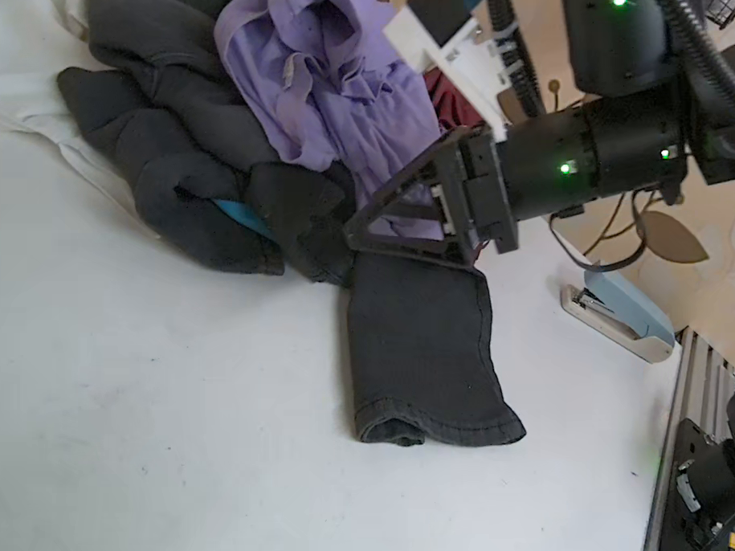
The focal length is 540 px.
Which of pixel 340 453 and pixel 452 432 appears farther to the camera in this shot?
pixel 452 432

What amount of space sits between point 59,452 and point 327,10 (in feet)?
1.14

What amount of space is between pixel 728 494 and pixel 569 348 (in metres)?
0.20

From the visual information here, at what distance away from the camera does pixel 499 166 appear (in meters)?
0.32

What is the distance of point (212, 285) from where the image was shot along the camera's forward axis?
437 millimetres

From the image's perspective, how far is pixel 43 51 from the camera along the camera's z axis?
19.23 inches

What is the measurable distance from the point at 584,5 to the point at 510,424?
0.30 metres

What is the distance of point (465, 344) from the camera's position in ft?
1.57

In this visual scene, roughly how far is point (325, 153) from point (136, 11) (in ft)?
0.56

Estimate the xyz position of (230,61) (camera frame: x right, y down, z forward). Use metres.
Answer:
(-0.097, -0.152, 0.453)

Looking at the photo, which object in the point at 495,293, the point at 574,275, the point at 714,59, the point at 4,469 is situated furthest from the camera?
the point at 574,275

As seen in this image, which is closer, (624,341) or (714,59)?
(714,59)

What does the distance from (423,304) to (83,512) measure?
10.88 inches

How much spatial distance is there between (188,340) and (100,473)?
3.81 inches

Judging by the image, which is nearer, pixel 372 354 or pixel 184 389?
pixel 184 389

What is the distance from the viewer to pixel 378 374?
0.42 meters

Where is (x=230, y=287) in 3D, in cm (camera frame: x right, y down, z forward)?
(-9.7, 1.0, 44.3)

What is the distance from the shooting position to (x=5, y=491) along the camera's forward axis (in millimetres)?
305

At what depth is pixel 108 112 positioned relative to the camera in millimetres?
471

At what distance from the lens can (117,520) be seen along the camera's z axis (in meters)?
0.31

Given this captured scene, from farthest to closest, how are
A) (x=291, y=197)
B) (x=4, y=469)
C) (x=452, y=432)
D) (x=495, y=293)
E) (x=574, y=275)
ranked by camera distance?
(x=574, y=275) → (x=495, y=293) → (x=291, y=197) → (x=452, y=432) → (x=4, y=469)

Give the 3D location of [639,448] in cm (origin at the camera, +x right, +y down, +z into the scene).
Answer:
(28.2, 16.8, 50.3)

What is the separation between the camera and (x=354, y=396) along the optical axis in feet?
1.36
